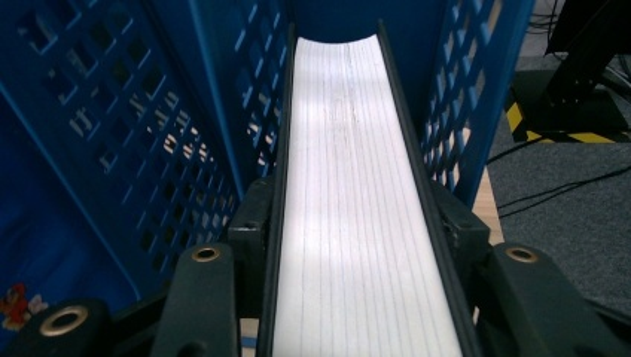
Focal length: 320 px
So how far away from us is the dark-covered book near (x=357, y=186) in this picture in millimeters?
84 millimetres

From the camera, how far is point (x=566, y=173) in millimeters?
1014 millimetres

So how far away from us is point (x=317, y=264) in this picture in millimeters?
71 millimetres

What depth does the camera see point (x=332, y=250) at in millimeters?
73 millimetres

Between point (x=399, y=142) and the dark-covered book near (x=357, y=186), how far is it in millimeters?
20 millimetres

hey which is further back, point (x=399, y=142) or point (x=314, y=88)
point (x=314, y=88)

Find the depth of point (x=319, y=284). Use millimeters.
68 millimetres

